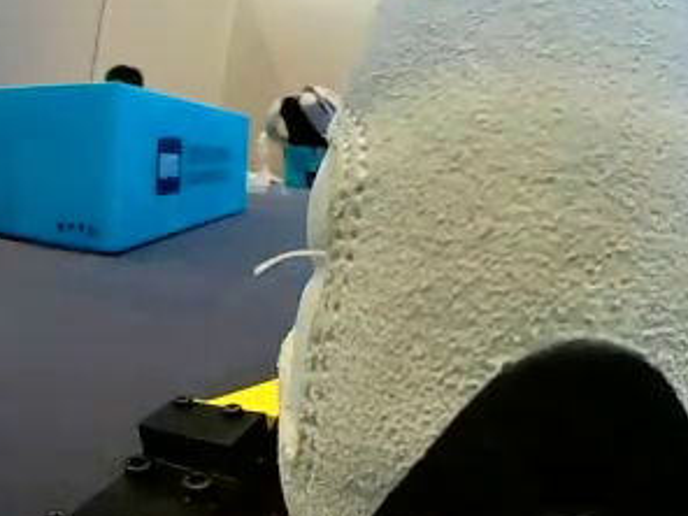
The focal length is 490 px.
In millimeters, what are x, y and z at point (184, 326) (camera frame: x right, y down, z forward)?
(-88, 38, 257)

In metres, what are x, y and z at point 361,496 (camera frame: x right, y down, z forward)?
(0.000, 0.029, 0.055)

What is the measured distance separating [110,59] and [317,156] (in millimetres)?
1328

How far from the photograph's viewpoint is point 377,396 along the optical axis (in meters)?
0.055

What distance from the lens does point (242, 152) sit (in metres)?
0.706

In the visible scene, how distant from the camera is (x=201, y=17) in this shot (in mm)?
2457

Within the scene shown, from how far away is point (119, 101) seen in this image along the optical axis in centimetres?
37.2

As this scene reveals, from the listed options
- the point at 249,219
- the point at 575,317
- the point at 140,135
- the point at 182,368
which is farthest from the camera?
the point at 249,219

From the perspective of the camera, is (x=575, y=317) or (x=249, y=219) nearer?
(x=575, y=317)

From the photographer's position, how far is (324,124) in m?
1.859

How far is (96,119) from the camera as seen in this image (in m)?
0.372

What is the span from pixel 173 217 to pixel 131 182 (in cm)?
9.3

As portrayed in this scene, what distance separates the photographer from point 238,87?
102.23 inches

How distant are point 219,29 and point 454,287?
2892 millimetres

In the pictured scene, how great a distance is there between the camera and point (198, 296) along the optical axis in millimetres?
311

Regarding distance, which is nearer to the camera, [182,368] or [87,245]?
[182,368]

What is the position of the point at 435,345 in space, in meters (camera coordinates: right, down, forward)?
(0.010, 0.010, 0.053)

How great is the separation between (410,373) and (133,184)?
422 millimetres

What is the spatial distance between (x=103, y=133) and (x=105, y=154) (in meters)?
0.017

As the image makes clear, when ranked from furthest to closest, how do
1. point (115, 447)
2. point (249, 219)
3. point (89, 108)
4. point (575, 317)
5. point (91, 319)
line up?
point (249, 219), point (89, 108), point (91, 319), point (115, 447), point (575, 317)

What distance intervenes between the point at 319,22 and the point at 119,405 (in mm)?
2561

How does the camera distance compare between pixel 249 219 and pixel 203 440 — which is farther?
pixel 249 219

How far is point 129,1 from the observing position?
2188 millimetres
